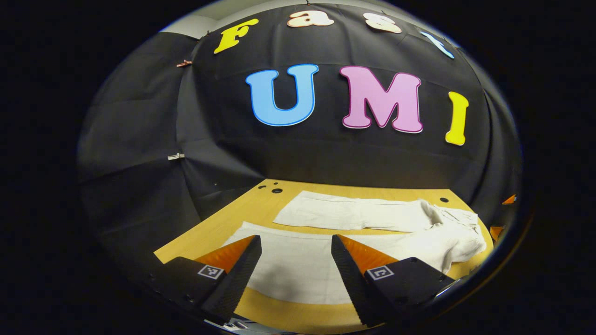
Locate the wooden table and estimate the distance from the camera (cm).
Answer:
(223, 223), 42.3 cm

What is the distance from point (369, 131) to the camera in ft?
1.629

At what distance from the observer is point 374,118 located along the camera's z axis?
1.519ft

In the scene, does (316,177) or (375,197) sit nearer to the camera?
(375,197)

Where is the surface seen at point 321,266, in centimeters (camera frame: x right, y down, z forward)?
(5.1, 23.7, 25.9)

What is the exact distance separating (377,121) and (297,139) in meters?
0.332

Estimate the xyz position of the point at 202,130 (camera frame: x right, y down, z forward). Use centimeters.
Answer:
(-52.6, -25.3, 67.9)

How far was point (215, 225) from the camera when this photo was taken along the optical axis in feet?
1.326

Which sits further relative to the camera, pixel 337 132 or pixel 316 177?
pixel 316 177

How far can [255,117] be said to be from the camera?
1.978 feet

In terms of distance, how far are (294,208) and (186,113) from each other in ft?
2.586

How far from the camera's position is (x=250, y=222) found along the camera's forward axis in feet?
1.446

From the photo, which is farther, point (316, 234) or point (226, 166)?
point (226, 166)

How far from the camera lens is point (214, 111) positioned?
64.3 centimetres

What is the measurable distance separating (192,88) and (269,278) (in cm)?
101.8

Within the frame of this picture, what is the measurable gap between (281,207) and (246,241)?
1.354 ft

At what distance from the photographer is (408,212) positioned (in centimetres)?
39.7

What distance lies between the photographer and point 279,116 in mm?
565
